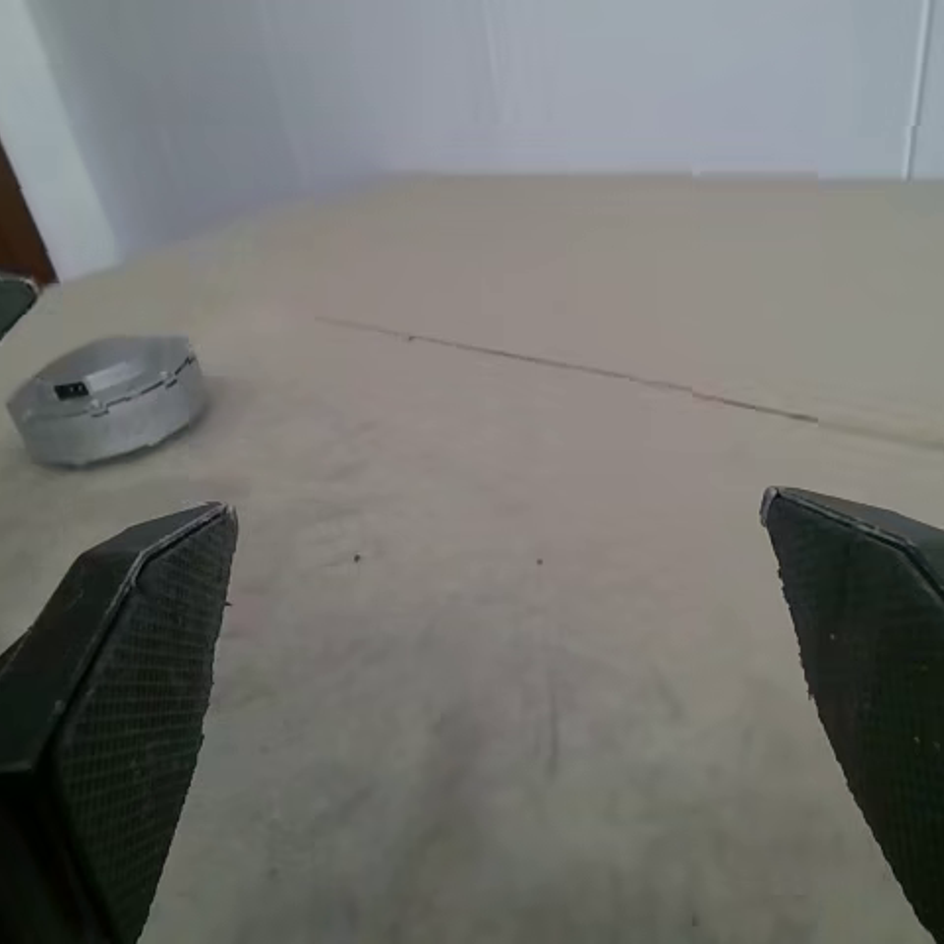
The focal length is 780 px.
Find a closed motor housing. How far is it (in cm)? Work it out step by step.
Position in the image: (109, 398)
Opposite edges: (15, 428), (198, 368)
Size in the image = sqrt((198 - 15)**2 + (428 - 368)**2) = 193 px
True size ~ 8.6 cm
Distance = focal length * true size / size in the image = 780 * 8.6 / 193 = 34.8 cm
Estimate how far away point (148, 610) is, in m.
0.07
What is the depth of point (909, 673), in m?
0.07
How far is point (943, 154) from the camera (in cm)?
52.7
